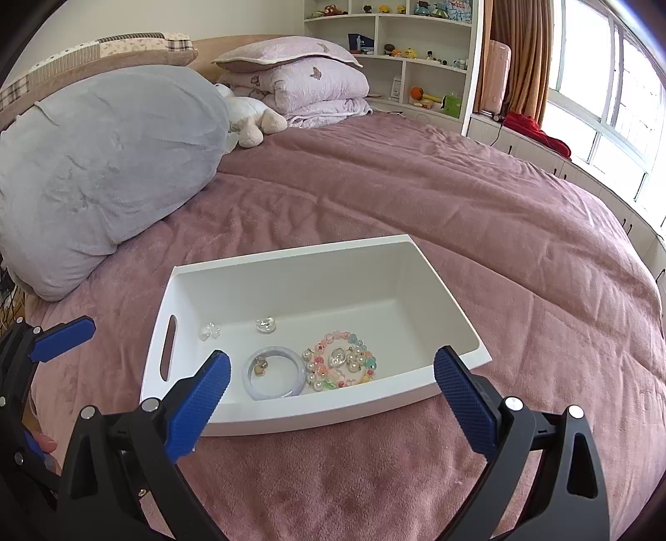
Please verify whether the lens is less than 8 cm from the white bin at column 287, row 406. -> no
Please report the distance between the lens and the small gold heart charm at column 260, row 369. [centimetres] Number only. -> 26.9
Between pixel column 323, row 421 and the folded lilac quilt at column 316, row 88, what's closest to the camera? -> pixel column 323, row 421
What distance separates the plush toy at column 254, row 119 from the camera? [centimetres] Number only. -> 73.2
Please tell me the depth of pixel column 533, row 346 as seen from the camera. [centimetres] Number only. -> 26.8
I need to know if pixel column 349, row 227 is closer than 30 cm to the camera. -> no
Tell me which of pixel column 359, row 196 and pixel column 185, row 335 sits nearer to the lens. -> pixel column 185, row 335
